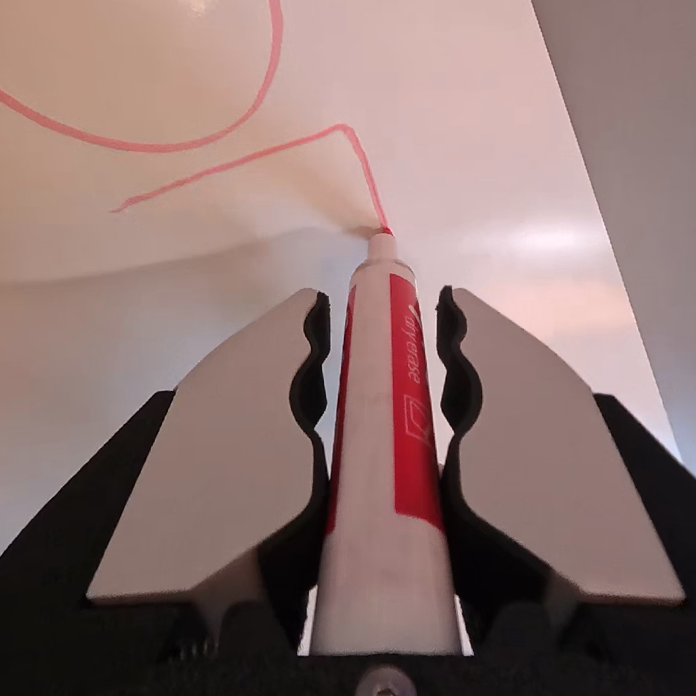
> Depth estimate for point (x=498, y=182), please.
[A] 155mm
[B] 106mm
[A] 155mm
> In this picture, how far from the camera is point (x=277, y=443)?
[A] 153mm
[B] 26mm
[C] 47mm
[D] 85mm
[D] 85mm
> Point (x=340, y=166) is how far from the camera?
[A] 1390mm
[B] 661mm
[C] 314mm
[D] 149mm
[D] 149mm
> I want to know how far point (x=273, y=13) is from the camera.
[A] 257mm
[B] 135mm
[B] 135mm
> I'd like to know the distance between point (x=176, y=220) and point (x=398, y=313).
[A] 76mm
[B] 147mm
[A] 76mm
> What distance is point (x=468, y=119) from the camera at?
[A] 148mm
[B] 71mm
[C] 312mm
[A] 148mm
